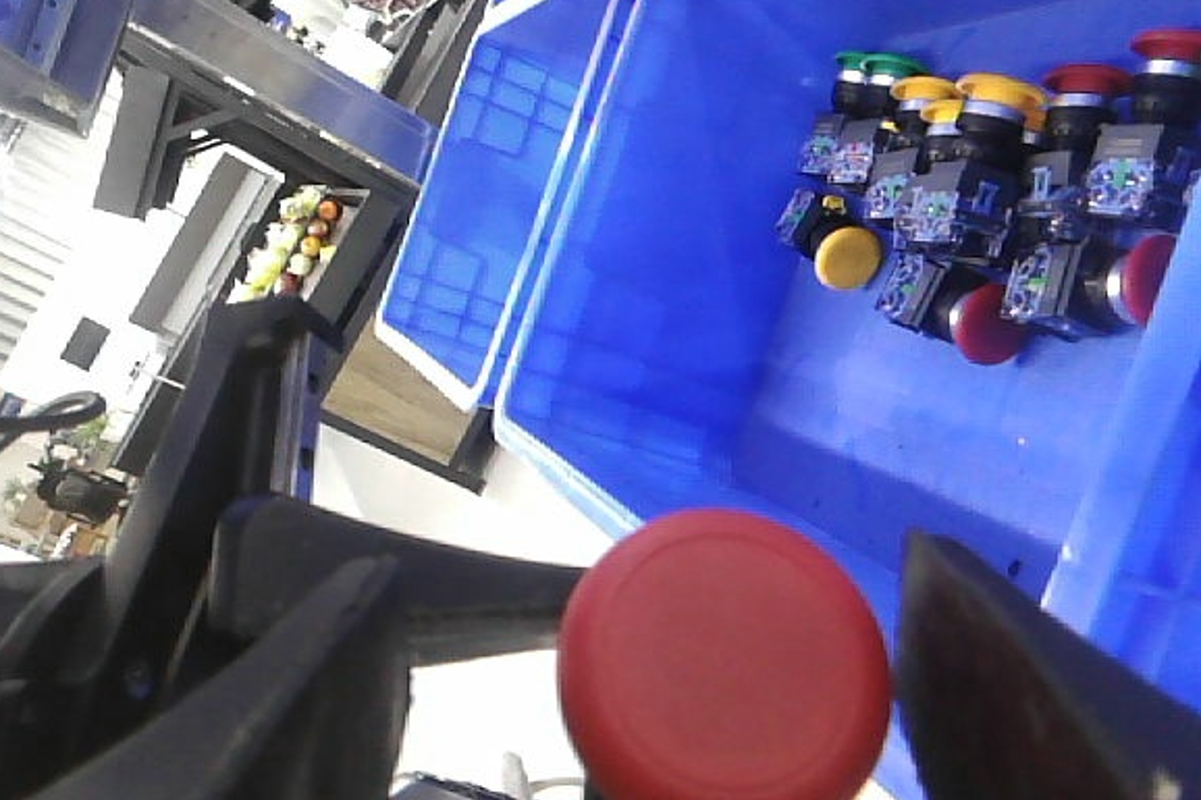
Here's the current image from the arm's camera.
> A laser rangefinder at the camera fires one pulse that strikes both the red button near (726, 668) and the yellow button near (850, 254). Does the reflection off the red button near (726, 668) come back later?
no
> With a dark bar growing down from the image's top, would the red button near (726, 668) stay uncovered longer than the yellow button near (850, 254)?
yes
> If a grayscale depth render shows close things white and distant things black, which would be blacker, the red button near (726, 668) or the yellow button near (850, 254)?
the yellow button
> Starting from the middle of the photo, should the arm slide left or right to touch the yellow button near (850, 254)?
right
